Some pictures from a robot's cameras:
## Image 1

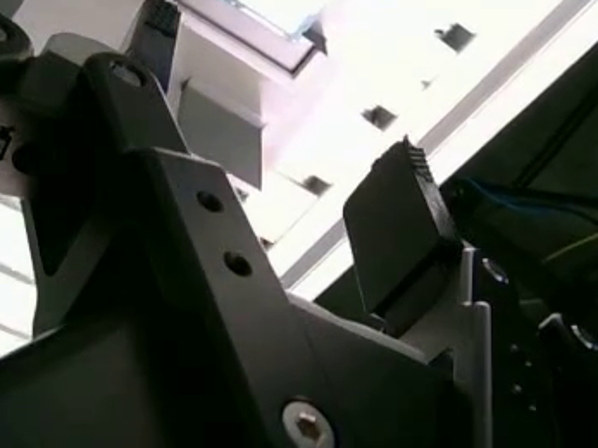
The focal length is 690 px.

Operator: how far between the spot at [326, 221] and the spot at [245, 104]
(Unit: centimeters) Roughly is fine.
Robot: 7 cm
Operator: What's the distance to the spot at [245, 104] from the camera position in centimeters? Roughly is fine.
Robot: 25 cm
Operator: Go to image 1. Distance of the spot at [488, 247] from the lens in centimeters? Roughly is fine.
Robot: 145 cm
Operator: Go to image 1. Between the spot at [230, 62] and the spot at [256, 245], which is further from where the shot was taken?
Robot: The spot at [230, 62]
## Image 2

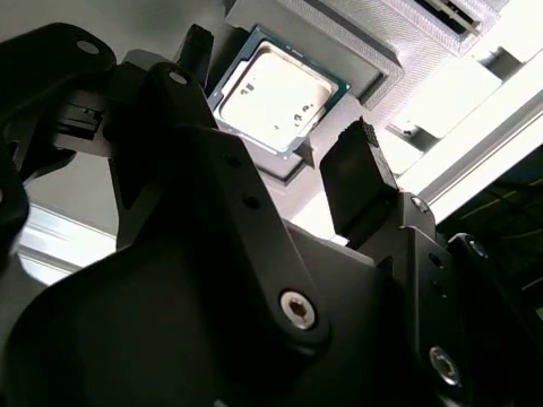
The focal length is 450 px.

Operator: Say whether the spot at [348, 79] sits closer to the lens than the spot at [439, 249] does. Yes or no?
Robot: No
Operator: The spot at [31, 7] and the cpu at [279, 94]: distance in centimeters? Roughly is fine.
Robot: 8 cm
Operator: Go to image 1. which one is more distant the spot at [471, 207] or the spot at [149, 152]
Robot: The spot at [471, 207]
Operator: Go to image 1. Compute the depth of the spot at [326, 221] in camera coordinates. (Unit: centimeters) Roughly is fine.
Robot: 30 cm
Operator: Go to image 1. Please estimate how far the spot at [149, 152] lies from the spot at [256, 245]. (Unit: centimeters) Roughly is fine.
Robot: 2 cm
